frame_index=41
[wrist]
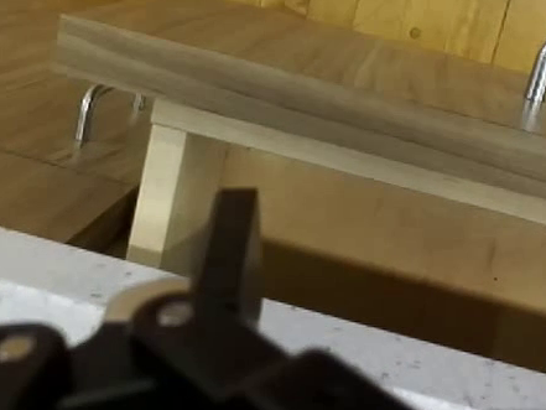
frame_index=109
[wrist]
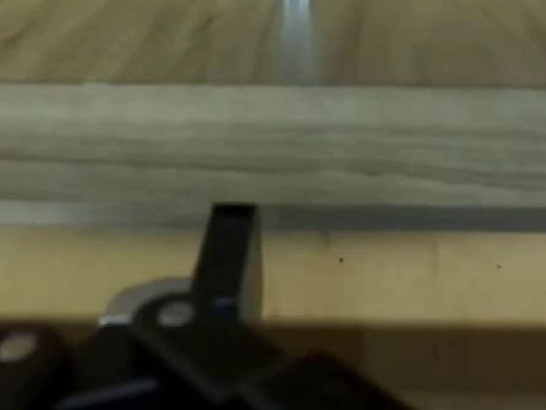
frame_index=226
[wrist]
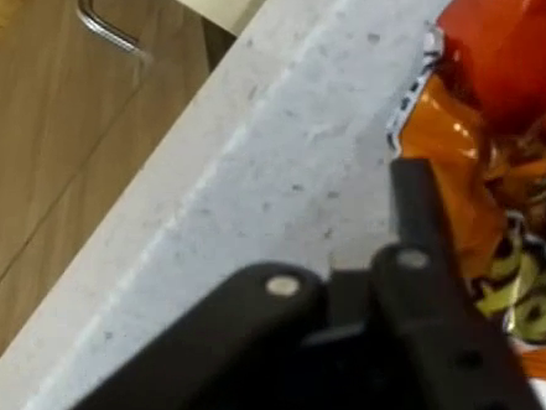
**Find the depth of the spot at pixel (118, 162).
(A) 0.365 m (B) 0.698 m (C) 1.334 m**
A

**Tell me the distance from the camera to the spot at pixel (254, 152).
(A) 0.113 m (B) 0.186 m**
B

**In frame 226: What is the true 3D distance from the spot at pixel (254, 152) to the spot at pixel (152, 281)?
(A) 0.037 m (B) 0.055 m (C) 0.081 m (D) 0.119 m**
A

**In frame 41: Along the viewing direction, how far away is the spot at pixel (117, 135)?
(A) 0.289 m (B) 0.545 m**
B

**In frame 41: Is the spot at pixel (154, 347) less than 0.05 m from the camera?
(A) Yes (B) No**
B

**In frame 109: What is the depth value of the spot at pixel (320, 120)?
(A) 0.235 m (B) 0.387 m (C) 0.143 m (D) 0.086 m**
C

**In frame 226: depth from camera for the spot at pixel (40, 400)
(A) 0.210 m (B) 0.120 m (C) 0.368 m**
A

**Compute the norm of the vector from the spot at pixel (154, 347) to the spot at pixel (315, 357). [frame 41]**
0.022 m

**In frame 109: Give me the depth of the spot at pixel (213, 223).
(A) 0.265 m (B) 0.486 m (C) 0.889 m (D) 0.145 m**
D

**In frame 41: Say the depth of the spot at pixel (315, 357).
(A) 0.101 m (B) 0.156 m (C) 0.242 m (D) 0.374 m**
A

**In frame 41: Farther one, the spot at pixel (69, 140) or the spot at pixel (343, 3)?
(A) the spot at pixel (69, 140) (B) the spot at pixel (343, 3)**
B

